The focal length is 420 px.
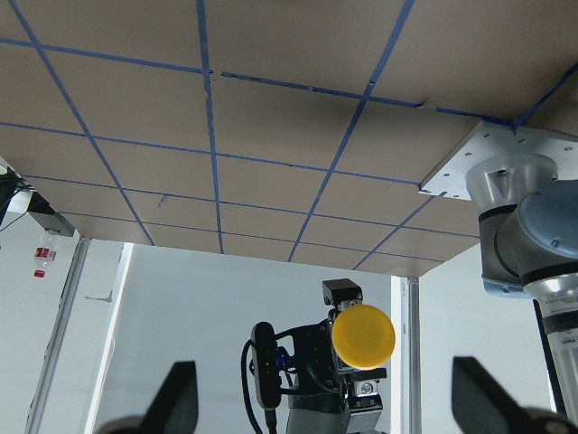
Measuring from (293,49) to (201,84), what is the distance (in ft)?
0.536

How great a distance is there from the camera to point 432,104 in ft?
2.087

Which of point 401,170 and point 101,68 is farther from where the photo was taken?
point 401,170

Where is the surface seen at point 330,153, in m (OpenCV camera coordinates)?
(0.074, -0.120, 0.792)

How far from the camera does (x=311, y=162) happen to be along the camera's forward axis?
0.831 m

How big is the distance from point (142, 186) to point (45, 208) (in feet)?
1.620

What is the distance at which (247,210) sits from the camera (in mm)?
1093

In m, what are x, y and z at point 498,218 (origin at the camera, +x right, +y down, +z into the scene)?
(0.348, 0.002, 0.705)

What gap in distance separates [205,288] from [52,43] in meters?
2.045

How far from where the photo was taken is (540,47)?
20.30 inches

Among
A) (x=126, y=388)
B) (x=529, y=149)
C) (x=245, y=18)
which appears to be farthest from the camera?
(x=126, y=388)

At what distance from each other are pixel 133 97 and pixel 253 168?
278 mm

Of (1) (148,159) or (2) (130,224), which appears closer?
(1) (148,159)

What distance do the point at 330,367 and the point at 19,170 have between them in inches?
36.64

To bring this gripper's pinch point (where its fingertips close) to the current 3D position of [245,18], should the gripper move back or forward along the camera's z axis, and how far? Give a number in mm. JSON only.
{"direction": "forward", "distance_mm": 356}

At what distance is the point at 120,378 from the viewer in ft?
7.685

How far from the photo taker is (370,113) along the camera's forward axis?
0.669m

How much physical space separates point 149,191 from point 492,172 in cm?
76.4

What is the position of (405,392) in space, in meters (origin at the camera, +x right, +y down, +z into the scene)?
(0.430, 0.662, 1.582)

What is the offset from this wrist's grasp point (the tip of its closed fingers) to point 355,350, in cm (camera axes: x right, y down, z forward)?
(2.7, 2.3, 9.3)

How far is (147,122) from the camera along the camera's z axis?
0.752m

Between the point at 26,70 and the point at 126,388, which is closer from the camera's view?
the point at 26,70

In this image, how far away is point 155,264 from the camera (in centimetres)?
253.8

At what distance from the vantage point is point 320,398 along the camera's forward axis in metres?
0.438

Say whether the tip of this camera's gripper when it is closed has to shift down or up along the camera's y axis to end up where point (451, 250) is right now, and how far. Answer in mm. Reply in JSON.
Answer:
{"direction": "down", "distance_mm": 42}

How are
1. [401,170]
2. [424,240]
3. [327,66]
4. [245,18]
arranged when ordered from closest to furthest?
1. [245,18]
2. [327,66]
3. [401,170]
4. [424,240]

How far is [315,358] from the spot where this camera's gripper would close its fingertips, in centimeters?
27.6
